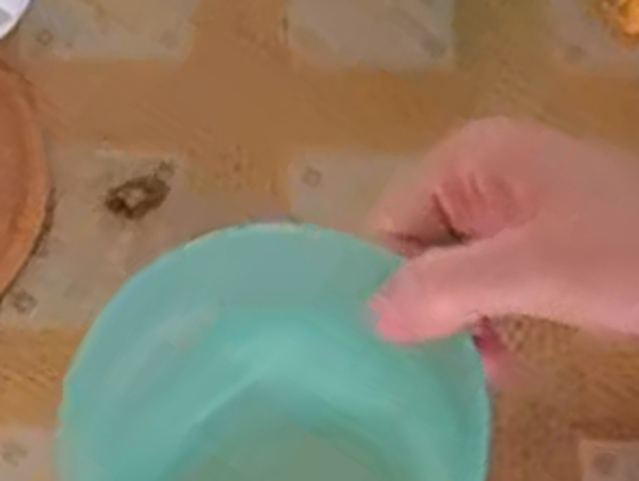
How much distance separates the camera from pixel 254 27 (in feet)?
1.96

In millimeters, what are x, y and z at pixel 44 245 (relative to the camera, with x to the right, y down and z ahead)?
(-118, 2, 562)

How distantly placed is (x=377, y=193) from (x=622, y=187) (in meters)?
0.22

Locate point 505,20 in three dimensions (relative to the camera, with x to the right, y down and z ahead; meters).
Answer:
(0.086, -0.101, 0.608)

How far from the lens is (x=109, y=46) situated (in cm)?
59.0

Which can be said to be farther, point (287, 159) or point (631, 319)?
point (287, 159)

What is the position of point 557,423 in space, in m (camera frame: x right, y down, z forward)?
(0.100, 0.077, 0.556)

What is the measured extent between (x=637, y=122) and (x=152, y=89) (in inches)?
8.59

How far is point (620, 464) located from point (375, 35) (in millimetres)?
216

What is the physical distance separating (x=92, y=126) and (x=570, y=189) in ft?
0.90

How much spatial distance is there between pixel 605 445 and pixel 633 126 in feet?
0.47

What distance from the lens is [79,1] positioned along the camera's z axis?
1.956 feet

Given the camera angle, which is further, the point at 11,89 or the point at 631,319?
the point at 11,89

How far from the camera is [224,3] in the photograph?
60.0 cm

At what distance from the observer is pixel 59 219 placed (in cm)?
56.6

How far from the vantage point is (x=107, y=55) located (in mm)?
589

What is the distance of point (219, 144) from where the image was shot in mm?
582

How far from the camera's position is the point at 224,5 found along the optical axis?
600 millimetres

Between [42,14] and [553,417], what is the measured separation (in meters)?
0.29

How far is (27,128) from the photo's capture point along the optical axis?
557 millimetres
